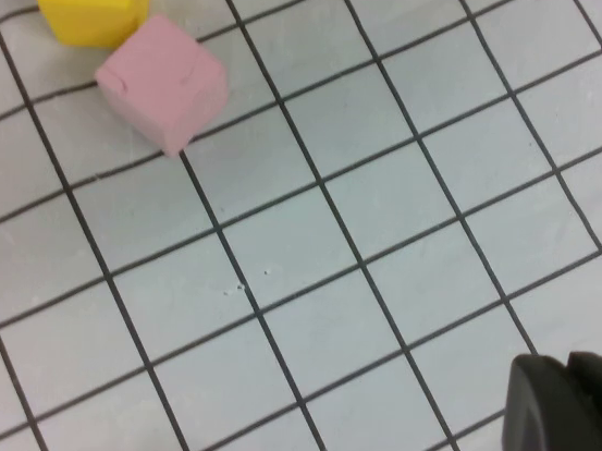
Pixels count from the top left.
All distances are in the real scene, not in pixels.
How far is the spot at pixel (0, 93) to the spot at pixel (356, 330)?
179 millimeters
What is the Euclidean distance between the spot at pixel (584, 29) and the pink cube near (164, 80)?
191 millimeters
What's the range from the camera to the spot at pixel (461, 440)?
265 millimeters
